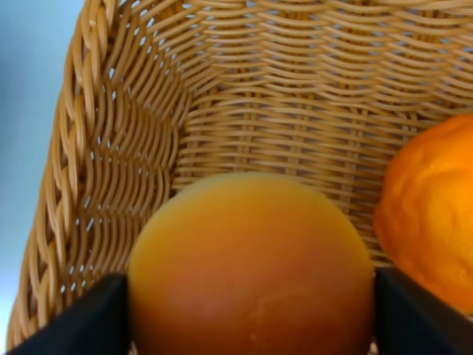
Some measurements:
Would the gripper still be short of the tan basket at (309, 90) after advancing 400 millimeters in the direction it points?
No.
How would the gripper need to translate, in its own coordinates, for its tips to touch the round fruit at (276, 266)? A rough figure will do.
Right by 5 millimeters, then up by 16 millimeters, then back by 10 millimeters.
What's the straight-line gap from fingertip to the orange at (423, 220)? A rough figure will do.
107 millimeters.
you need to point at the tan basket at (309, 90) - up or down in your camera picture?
Up.
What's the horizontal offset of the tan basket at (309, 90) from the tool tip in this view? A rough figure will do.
Right by 37 millimeters.
